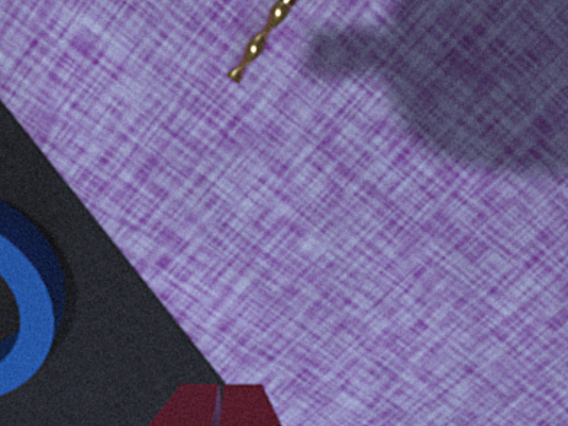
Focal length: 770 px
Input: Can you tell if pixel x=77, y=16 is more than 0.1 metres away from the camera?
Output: yes
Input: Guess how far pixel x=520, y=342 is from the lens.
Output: around 0.390 metres
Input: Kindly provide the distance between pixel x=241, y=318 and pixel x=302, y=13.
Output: around 0.150 metres
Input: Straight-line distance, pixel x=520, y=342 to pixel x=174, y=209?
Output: around 0.187 metres
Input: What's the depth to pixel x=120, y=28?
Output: around 0.315 metres
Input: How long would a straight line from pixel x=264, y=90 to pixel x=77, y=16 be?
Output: around 0.081 metres
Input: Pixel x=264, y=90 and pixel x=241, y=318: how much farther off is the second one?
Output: around 0.051 metres
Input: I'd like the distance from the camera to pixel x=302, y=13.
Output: around 0.315 metres
